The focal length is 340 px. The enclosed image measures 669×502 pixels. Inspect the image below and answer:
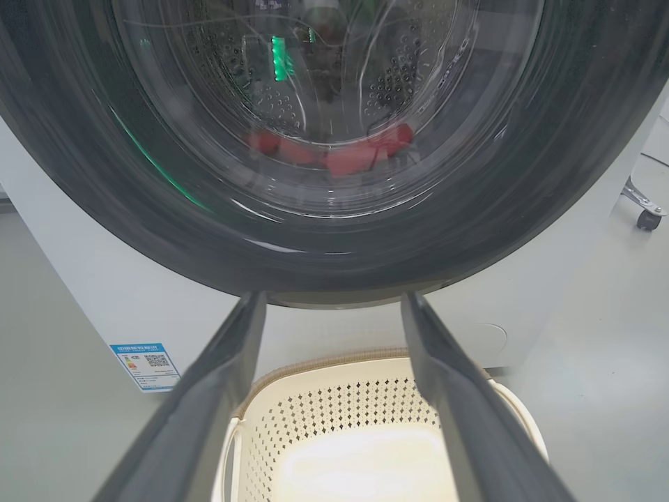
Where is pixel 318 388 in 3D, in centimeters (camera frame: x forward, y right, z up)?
(39.1, -1.8, -15.5)

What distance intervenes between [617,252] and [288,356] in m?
0.789

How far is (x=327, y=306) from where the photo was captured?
0.336 m

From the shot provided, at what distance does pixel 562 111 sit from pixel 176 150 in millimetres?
296

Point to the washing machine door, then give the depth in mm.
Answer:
[104, 203], 260 mm

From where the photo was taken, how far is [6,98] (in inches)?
7.85

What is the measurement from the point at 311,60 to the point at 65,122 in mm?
192

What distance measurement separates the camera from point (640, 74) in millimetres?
213

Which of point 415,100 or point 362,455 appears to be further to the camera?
point 362,455

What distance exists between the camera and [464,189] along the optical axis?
283 millimetres

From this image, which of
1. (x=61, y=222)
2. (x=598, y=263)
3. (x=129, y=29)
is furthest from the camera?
(x=598, y=263)

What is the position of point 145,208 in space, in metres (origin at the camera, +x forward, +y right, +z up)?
(0.268, -0.148, 0.033)

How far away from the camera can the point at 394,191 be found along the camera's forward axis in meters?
0.316

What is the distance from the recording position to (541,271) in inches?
14.58

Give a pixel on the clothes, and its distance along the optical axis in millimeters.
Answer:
(340, 157), 342 millimeters

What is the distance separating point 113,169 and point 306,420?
33.2cm

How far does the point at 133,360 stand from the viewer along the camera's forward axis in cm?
43.1

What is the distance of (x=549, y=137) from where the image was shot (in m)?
0.251

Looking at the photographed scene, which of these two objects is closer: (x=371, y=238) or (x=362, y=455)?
(x=371, y=238)
